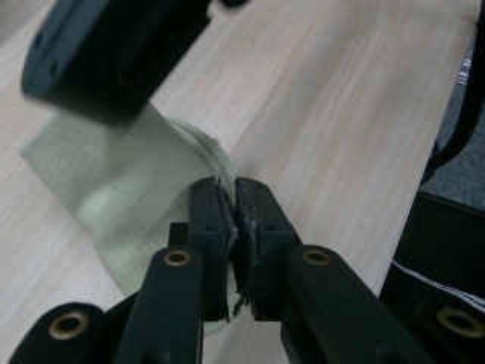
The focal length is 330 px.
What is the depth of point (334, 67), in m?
0.163
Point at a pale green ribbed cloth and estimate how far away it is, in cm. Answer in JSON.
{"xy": [123, 173], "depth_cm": 10.0}
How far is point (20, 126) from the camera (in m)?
0.153
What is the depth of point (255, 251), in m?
0.074
